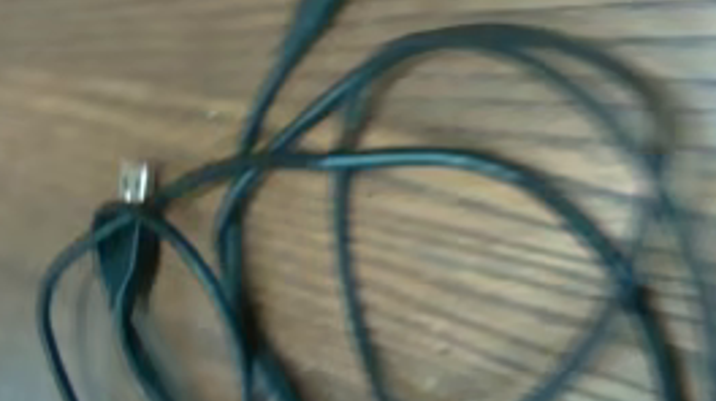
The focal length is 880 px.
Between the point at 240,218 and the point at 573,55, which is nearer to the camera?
the point at 573,55

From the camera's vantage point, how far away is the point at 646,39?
0.629 feet

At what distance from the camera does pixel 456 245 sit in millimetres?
222

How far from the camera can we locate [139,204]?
11.31 inches

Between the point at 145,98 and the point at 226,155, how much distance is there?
0.132 feet

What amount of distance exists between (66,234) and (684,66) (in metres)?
0.219

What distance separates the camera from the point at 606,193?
199mm

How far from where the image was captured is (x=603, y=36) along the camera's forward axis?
0.646 ft

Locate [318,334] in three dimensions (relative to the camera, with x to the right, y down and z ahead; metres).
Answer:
(-0.011, 0.038, 0.250)

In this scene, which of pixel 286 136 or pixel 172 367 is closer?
pixel 286 136

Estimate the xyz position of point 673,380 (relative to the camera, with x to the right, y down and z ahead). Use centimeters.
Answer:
(6.9, 4.0, 19.1)

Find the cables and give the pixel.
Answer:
[400, 361]

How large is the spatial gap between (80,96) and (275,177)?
9.2 centimetres

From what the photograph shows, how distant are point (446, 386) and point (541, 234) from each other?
0.159ft

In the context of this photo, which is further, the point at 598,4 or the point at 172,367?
the point at 172,367

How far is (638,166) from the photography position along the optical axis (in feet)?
0.636

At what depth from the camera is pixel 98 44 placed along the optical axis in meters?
0.298

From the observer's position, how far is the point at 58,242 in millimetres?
319
